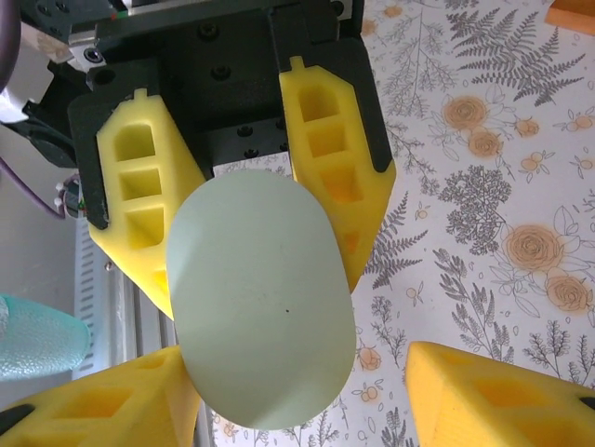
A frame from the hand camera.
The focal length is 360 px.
> How much distance separates the camera from the spot at (416, 70)? Give it in centimeters.
39.6
> distance the spot at (416, 70) and the spot at (229, 44)
Give it in centimeters.
34.2
> Pick the farther one: the spot at (508, 67) or the spot at (111, 240).
spot at (508, 67)
